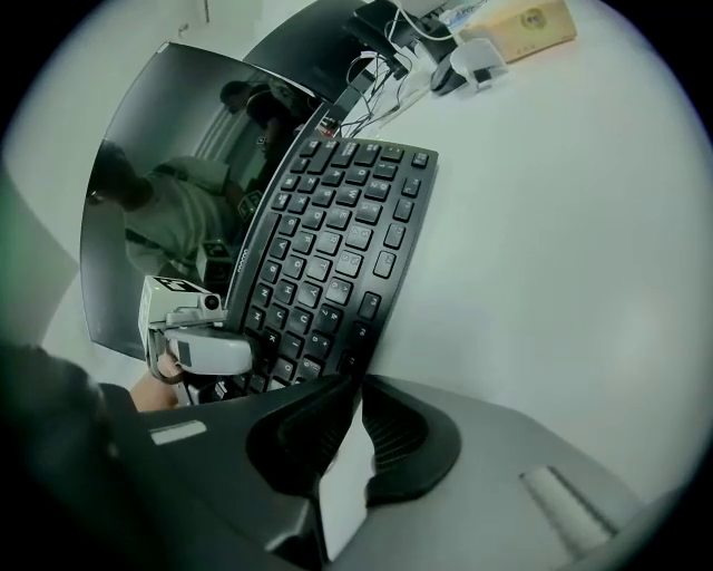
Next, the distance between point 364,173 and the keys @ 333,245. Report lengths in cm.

6.8 centimeters

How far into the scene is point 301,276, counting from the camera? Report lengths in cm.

12.9 centimeters

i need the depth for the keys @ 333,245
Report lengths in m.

0.126 meters

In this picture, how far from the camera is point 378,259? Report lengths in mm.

120 millimeters

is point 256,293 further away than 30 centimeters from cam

no

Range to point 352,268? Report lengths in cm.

12.3 centimeters

